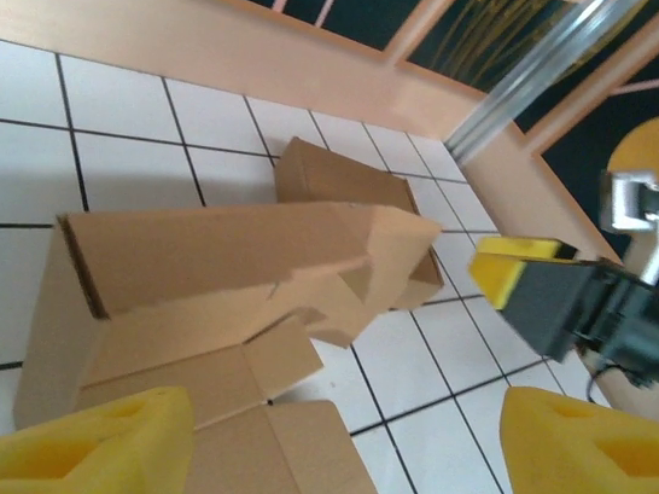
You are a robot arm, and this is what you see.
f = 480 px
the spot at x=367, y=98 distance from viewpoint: 66 cm.
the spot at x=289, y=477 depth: 33 cm.
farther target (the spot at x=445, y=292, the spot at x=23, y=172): The spot at x=445, y=292.
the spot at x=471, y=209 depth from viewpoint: 74 cm.
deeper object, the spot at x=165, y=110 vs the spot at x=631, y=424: The spot at x=165, y=110.
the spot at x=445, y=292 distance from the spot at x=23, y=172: 44 cm.
